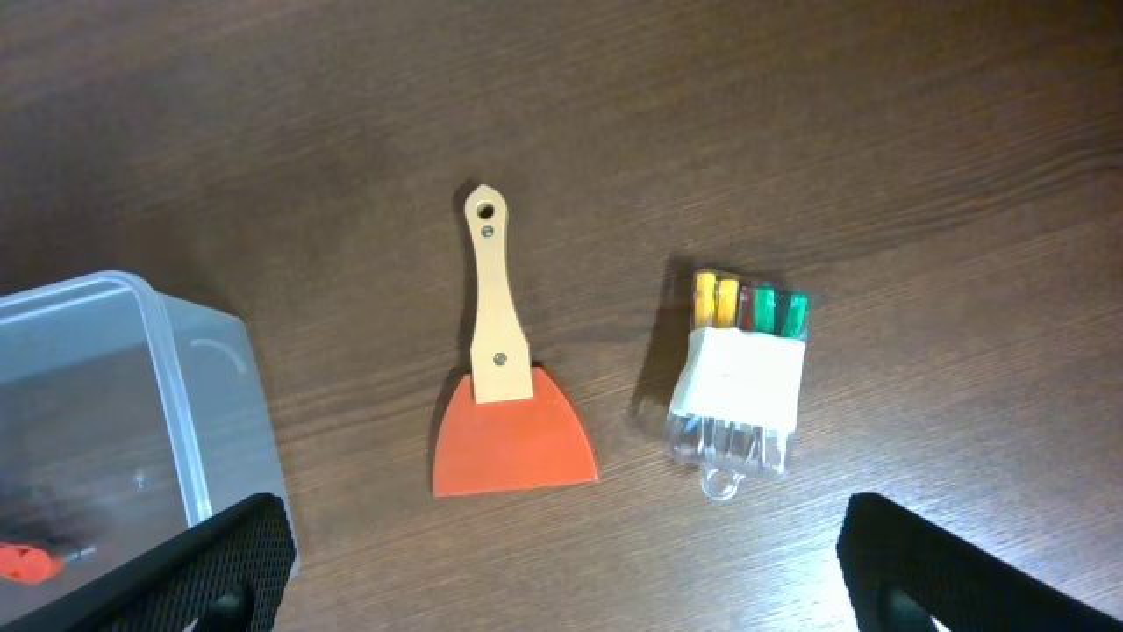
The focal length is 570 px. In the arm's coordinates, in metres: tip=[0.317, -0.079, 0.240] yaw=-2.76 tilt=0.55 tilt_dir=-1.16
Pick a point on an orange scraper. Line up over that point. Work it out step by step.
Orange scraper: pixel (513, 441)
Spot straight below the gripper: (563, 422)
Error right in the image ≈ -0.030 m
Error up in the image ≈ -0.012 m
Image right, in the arm's axes = (cos(yaw), sin(yaw)) = (cos(-2.76), sin(-2.76)) = (-0.928, -0.372)
Image up, in the arm's axes = (-sin(yaw), cos(yaw)) = (0.372, -0.928)
Move = error right × image right + error up × image up = -0.030 × (-0.928, -0.372) + (-0.012) × (0.372, -0.928) = (0.023, 0.022) m
Target = tip + move = (0.317, -0.079) + (0.023, 0.022) = (0.340, -0.057) m
Distance to move = √(0.023² + 0.022²) = 0.032 m
Already lined up (within 0.02 m)? 0.032 ≥ 0.02, so no
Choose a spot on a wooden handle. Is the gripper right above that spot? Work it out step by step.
Wooden handle: pixel (500, 351)
Spot straight below the gripper: (563, 422)
Error right in the image ≈ -0.037 m
Error up in the image ≈ 0.041 m
Image right, in the arm's axes = (cos(yaw), sin(yaw)) = (cos(-2.76), sin(-2.76)) = (-0.928, -0.372)
Image up, in the arm's axes = (-sin(yaw), cos(yaw)) = (0.372, -0.928)
Move = error right × image right + error up × image up = -0.037 × (-0.928, -0.372) + 0.041 × (0.372, -0.928) = (0.050, -0.024) m
Target = tip + move = (0.317, -0.079) + (0.050, -0.024) = (0.367, -0.103) m
Distance to move = √(0.050² + (-0.024)²) = 0.055 m
Lined up (within 0.02 m)? 0.055 ≥ 0.02, so no
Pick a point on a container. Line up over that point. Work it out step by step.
Container: pixel (137, 446)
Spot straight below the gripper: (563, 422)
Error right in the image ≈ -0.265 m
Error up in the image ≈ -0.020 m
Image right, in the arm's axes = (cos(yaw), sin(yaw)) = (cos(-2.76), sin(-2.76)) = (-0.928, -0.372)
Image up, in the arm's axes = (-sin(yaw), cos(yaw)) = (0.372, -0.928)
Move = error right × image right + error up × image up = -0.265 × (-0.928, -0.372) + (-0.020) × (0.372, -0.928) = (0.238, 0.117) m
Target = tip + move = (0.317, -0.079) + (0.238, 0.117) = (0.555, 0.038) m
Distance to move = √(0.238² + 0.117²) = 0.265 m
Already lined up (within 0.02 m)? 0.265 ≥ 0.02, so no
